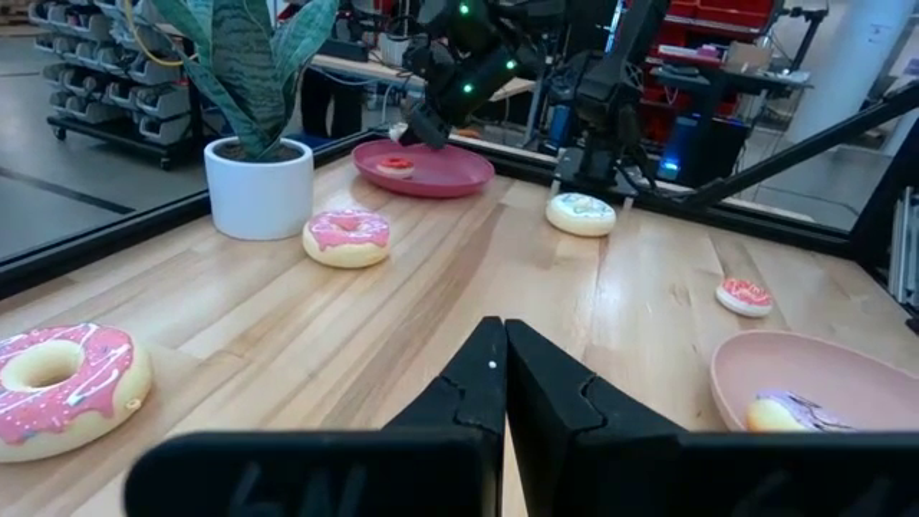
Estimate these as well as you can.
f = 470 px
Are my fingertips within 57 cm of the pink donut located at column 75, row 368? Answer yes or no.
Yes.
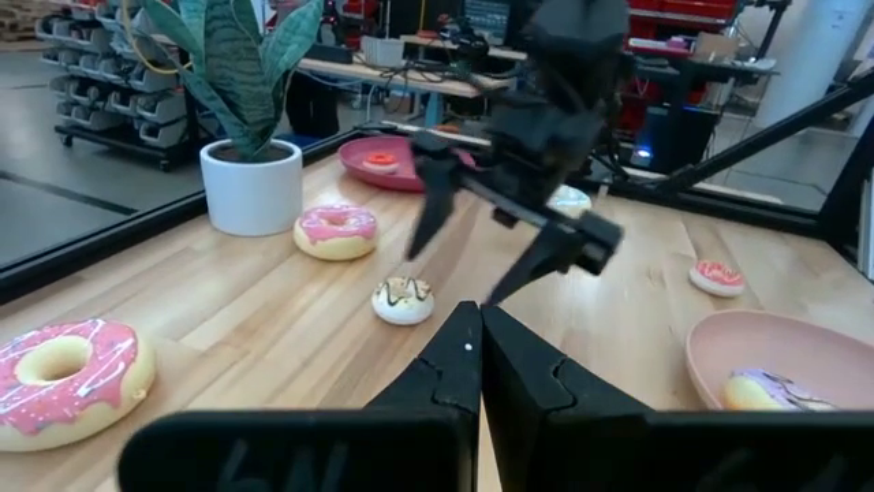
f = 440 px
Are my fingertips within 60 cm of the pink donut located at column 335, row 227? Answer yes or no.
Yes.
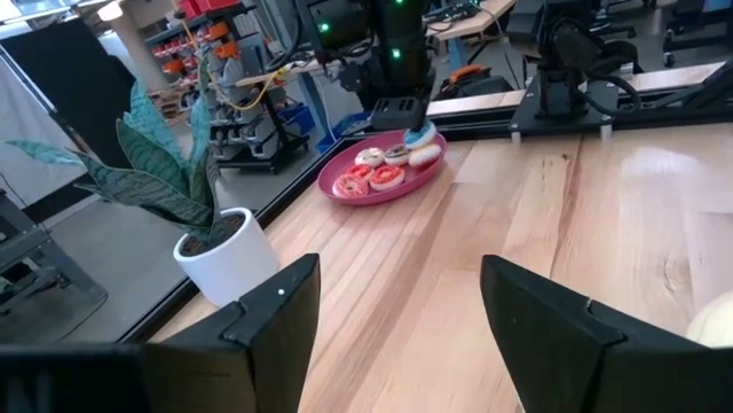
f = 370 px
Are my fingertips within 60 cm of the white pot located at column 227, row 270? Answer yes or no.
Yes.
